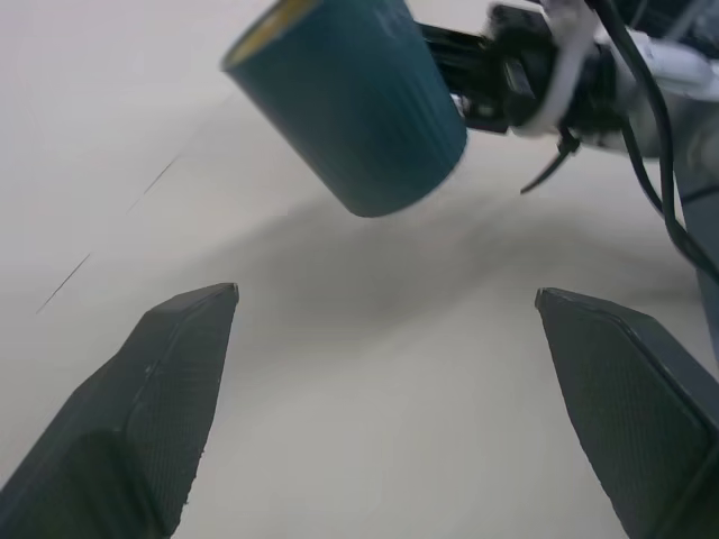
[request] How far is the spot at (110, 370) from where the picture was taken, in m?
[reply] Around 0.062 metres.
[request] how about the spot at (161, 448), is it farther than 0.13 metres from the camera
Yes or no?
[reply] No.
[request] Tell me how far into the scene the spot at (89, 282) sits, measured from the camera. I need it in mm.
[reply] Around 249 millimetres.
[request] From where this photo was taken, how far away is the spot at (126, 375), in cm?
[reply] Around 6.1 centimetres.
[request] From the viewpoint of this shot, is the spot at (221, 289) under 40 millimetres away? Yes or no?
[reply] No.
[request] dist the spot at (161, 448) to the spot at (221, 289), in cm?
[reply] Around 3.7 centimetres.
